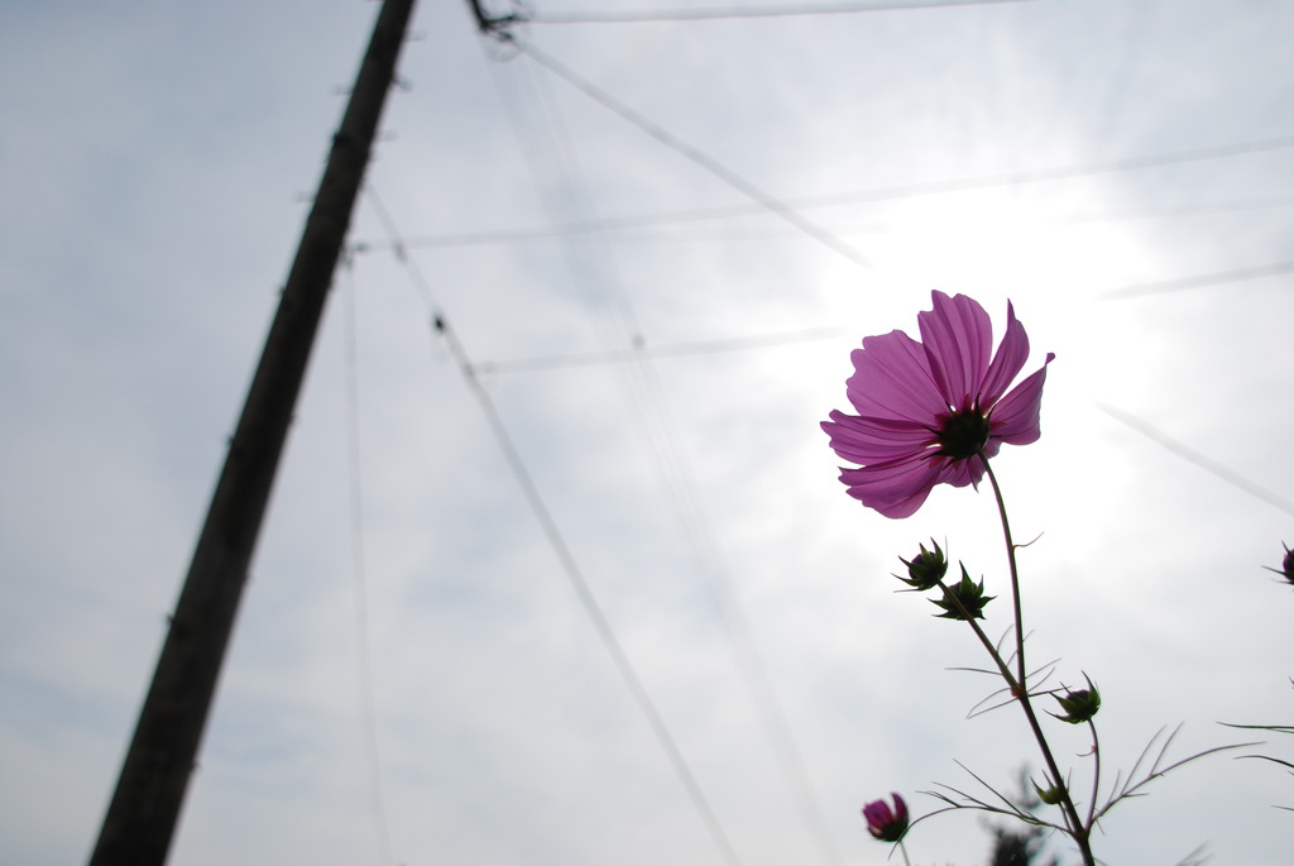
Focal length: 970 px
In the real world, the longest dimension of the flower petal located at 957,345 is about 33 millimetres.
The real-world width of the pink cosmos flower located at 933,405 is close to 72 millimetres.
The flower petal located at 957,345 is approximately 20 millimetres in width.
